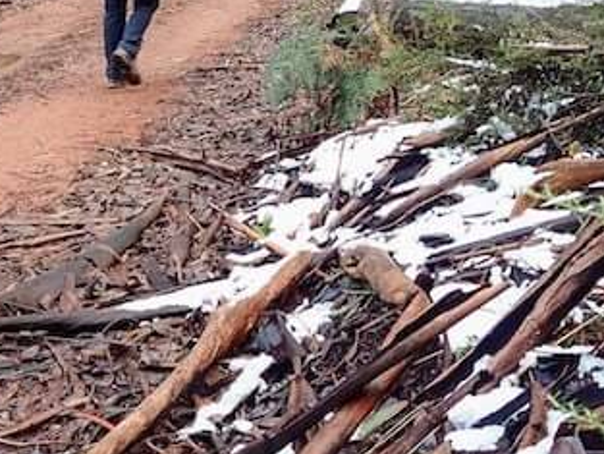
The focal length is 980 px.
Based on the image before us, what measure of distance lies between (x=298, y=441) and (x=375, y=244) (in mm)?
1005

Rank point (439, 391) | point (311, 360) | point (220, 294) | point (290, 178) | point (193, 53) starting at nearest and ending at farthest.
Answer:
point (439, 391)
point (311, 360)
point (220, 294)
point (290, 178)
point (193, 53)

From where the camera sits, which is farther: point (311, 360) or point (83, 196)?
point (83, 196)

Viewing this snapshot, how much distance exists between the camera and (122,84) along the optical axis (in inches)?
310

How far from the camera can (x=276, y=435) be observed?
2.43m

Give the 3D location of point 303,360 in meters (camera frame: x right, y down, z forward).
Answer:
(0.00, 0.39, 2.94)

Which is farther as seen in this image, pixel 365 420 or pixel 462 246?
pixel 462 246

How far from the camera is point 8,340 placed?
147 inches

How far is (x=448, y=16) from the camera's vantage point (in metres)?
5.36

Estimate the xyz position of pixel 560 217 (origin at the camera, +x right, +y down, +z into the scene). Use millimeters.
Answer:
(776, -31, 2977)

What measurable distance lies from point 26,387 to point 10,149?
3.21 metres

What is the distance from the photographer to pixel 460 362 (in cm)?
238

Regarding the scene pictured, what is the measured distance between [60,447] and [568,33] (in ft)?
9.53

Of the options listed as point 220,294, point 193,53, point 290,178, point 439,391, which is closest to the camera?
point 439,391

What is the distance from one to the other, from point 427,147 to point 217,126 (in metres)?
2.62

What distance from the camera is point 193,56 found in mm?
8839

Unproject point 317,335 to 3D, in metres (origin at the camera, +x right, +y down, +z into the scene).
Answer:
(0.05, 0.33, 3.06)

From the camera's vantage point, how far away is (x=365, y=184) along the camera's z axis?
13.5 ft

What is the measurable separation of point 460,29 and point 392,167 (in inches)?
60.7

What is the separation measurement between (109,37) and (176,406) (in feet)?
17.9

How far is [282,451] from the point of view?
8.21ft

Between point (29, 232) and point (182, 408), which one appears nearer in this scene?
point (182, 408)

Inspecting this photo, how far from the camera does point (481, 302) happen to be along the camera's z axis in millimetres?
2612
